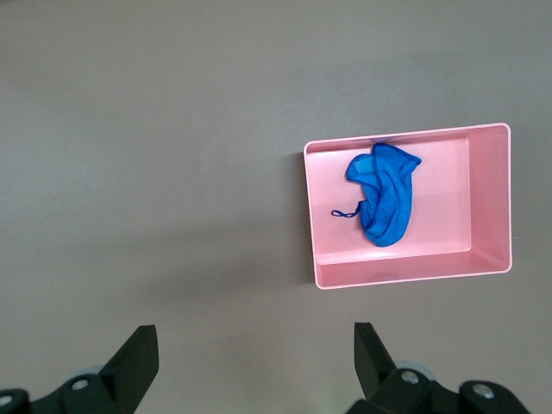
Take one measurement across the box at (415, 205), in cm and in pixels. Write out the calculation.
Actual size ≈ 33.4 cm
Edge pixels: (310, 215), (510, 197)
Apparent size = √((510 - 310)² + (215 - 197)²) = 201 px
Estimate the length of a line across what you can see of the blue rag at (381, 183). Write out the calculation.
Actual size ≈ 16.5 cm
Edge pixels: (364, 233), (394, 147)
Apparent size = √((394 - 364)² + (233 - 147)²) = 91 px
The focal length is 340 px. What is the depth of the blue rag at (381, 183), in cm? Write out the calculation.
Distance from the camera = focal length · actual size / apparent size = 340 · 16.5 / 91 = 61.6 cm
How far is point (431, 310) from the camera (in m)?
0.656
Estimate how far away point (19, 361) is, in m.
0.688
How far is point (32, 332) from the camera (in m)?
0.679
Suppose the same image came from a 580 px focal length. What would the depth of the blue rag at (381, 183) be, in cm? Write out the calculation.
Distance from the camera = focal length · actual size / apparent size = 580 · 16.5 / 91 = 105.2 cm
